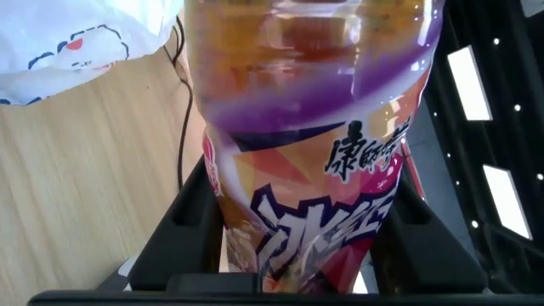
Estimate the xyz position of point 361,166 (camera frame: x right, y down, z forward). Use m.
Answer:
(0.023, 0.003, 0.069)

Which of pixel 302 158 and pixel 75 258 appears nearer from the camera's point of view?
pixel 302 158

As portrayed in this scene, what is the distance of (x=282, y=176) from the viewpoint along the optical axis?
6.9 centimetres

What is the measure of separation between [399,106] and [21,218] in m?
0.208

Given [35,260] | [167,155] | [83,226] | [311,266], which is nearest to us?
[311,266]

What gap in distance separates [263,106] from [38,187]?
192 millimetres

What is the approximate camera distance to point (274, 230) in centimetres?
7.8

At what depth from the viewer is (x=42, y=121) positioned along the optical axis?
0.199 meters

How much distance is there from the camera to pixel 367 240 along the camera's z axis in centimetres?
8.5

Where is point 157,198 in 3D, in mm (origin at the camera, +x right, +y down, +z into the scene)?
(-120, 48, 298)

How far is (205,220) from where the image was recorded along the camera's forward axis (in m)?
0.080

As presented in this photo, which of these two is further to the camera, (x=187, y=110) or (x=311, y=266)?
(x=187, y=110)

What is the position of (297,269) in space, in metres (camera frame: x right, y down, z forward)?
(0.008, 0.035, 0.084)

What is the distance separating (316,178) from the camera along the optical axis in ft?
0.226

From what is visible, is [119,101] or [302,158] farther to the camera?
[119,101]

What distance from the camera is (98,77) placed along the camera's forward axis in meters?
0.275

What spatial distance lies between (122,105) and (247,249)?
0.270 m

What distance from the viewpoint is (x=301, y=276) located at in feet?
0.279

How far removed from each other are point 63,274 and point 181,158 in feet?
0.702

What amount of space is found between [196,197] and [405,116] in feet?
0.212

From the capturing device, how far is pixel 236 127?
0.067 meters

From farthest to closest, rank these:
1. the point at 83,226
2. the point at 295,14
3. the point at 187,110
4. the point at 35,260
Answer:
1. the point at 187,110
2. the point at 83,226
3. the point at 35,260
4. the point at 295,14

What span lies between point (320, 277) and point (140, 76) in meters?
0.348
